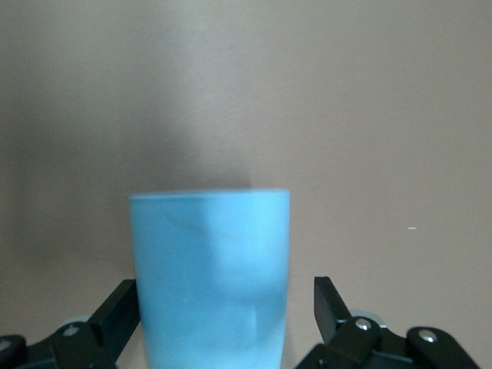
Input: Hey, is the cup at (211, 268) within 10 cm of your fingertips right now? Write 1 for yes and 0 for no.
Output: 1
